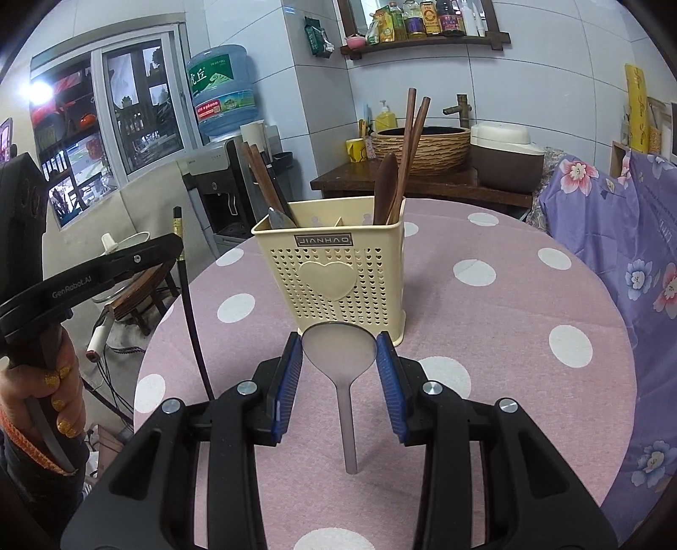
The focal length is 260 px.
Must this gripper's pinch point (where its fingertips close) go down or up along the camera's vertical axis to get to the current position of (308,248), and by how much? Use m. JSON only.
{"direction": "up", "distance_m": 0.059}

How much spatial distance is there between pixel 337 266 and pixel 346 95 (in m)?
1.171

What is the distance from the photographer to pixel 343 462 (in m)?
0.188

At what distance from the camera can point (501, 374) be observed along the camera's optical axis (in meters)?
0.224

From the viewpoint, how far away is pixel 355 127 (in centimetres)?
116.2

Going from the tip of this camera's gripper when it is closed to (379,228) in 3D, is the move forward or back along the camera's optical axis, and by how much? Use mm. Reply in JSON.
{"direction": "forward", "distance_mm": 72}

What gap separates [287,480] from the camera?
178mm

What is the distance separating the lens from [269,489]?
0.560 ft

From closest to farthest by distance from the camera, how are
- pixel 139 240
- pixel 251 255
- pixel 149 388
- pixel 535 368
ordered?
1. pixel 535 368
2. pixel 149 388
3. pixel 251 255
4. pixel 139 240

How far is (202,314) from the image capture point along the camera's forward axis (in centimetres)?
40.3

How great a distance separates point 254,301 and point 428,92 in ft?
3.693

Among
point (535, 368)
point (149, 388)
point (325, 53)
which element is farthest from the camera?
point (325, 53)

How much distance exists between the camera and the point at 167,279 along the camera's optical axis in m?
0.625

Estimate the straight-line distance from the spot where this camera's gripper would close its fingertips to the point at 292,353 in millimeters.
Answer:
36

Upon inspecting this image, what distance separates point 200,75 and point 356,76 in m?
0.734

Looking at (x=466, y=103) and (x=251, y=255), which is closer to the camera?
(x=251, y=255)

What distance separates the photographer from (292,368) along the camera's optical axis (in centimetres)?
9.5

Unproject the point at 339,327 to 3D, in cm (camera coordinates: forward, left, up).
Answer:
(13.3, 0.0, -2.8)

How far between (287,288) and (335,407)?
0.447ft

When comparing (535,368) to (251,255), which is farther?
(251,255)

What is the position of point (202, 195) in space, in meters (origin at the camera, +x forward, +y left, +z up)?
(1.017, 0.610, 0.349)

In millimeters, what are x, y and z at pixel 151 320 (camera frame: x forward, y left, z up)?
(583, 526, -134)

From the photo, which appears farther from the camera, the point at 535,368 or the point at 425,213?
the point at 425,213

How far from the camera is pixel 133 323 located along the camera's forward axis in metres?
0.562

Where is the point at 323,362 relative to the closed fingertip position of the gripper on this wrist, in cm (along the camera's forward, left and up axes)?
(-0.5, 0.9, -0.8)

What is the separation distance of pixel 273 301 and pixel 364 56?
1.225m

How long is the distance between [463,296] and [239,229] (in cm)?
99.3
